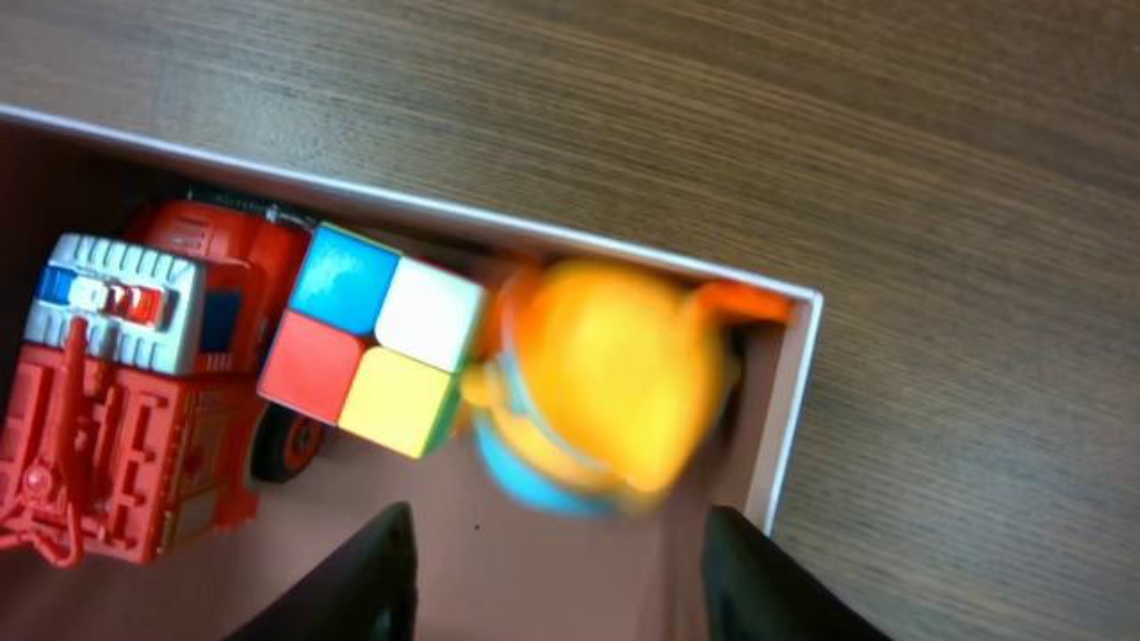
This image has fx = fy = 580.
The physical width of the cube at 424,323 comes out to 2.4cm.
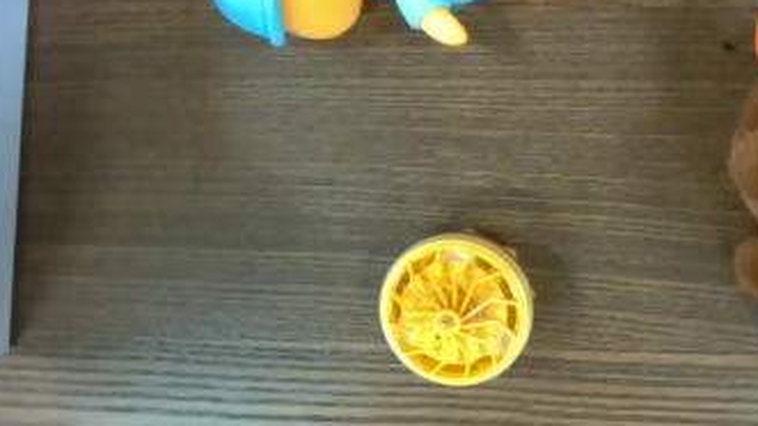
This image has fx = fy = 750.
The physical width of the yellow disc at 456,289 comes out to 5.1cm.
